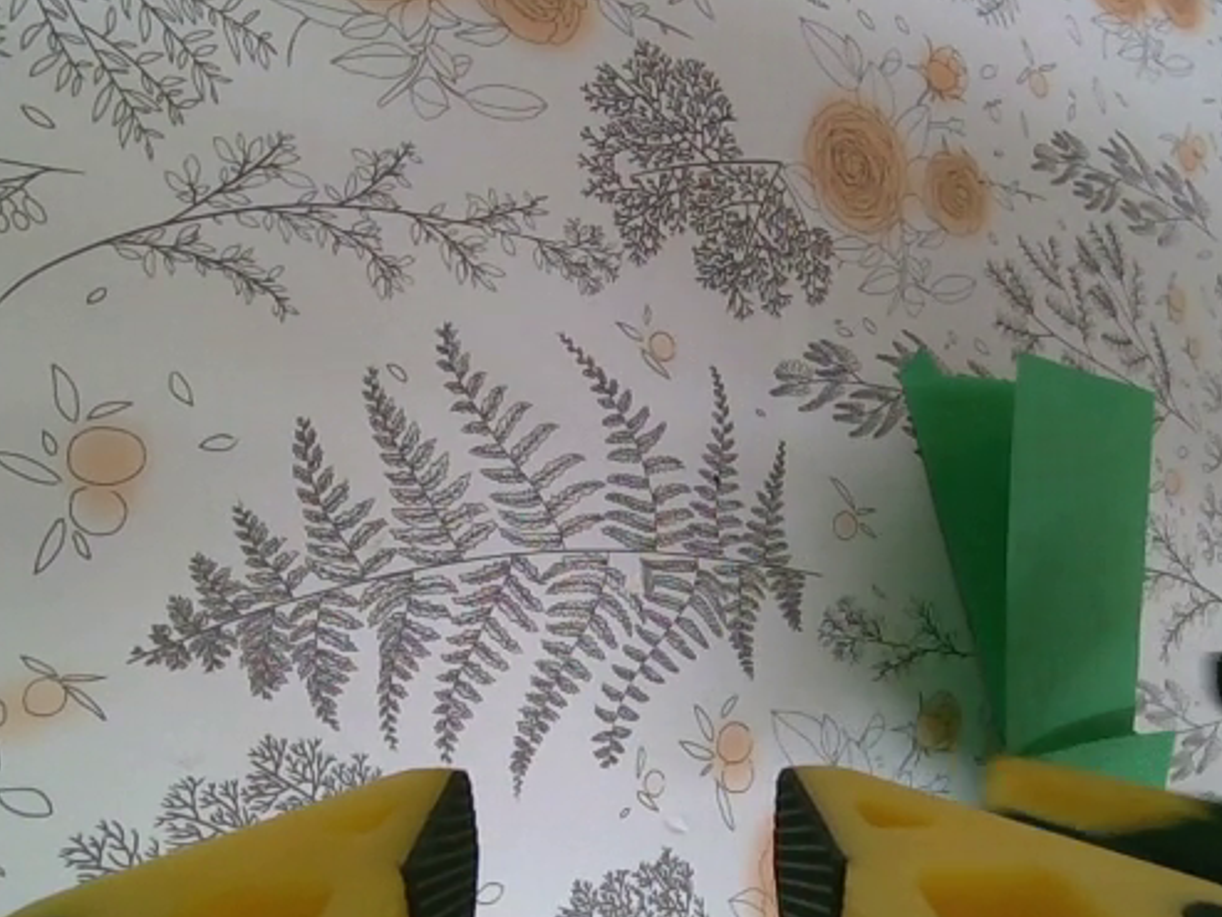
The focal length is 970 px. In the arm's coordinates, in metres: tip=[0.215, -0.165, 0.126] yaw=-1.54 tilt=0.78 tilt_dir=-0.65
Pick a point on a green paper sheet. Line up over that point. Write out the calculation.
Green paper sheet: at (1131, 757)
Going straight down, the gripper lands at: (320, 697)
Offset right in the image ≈ 0.233 m
Offset up in the image ≈ -0.033 m
Image right, in the arm's axes = (cos(yaw), sin(yaw)) = (cos(-1.54), sin(-1.54)) = (0.031, -1.000)
Image up, in the arm's axes = (-sin(yaw), cos(yaw)) = (1.000, 0.031)
Move = offset right × image right + offset up × image up = 0.233 × (0.031, -1.000) + (-0.033) × (1.000, 0.031) = (-0.026, -0.234) m
New position = tip + move = (0.215, -0.165) + (-0.026, -0.234) = (0.189, -0.399) m
Distance to move = √((-0.026)² + (-0.234)²) = 0.235 m
Lined up already (within 0.02 m)? 0.235 ≥ 0.02, so no
